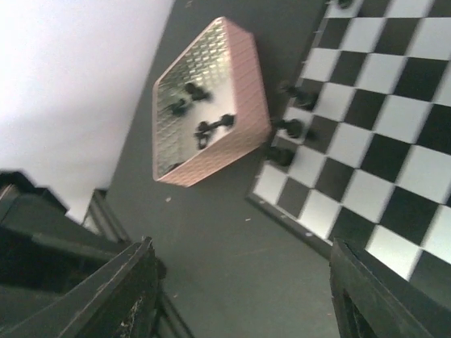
Prompt: The gripper must shift which way to line up with the board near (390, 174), left or right?
Response: right

Prompt: Please report the distance between the lens and the board. Report lengths in m.
Response: 0.230 meters

